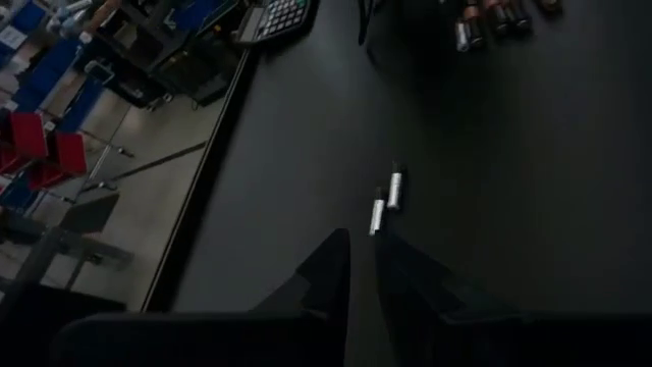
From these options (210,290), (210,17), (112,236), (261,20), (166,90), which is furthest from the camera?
(166,90)

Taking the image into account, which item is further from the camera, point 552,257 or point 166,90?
point 166,90

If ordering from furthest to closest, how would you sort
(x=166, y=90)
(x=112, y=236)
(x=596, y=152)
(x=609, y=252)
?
1. (x=166, y=90)
2. (x=112, y=236)
3. (x=596, y=152)
4. (x=609, y=252)

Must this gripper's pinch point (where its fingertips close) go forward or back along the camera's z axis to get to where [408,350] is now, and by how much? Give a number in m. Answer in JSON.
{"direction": "back", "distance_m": 0.034}

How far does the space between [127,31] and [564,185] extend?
3987 mm

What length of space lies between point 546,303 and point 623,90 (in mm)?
157

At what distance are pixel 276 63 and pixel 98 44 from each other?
355.4 cm

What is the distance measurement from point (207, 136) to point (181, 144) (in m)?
0.372

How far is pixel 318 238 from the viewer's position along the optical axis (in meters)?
0.327

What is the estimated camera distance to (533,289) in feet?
0.660

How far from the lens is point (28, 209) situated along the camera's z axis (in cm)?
362.0

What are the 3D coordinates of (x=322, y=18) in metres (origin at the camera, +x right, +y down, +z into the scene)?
(-0.010, -0.284, 0.557)

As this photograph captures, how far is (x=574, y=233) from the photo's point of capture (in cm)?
20.2

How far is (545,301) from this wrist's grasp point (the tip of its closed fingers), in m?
0.155

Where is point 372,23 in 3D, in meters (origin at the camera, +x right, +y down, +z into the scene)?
(0.061, -0.225, 0.455)

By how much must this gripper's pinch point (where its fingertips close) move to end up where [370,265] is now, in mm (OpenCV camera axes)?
(25, 47, 168)

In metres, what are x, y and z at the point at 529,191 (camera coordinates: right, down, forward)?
(0.141, 0.003, 0.230)

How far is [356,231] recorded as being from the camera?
303 mm

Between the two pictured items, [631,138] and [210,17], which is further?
[210,17]

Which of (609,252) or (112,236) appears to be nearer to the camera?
(609,252)

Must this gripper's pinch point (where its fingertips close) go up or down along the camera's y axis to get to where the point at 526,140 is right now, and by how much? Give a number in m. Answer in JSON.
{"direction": "up", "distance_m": 0.054}

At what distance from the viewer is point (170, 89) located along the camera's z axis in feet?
11.724

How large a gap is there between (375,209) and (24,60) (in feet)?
18.539

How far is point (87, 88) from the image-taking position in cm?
396.2

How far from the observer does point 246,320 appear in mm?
35

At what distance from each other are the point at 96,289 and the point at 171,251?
8.602 feet

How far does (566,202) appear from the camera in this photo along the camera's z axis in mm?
213
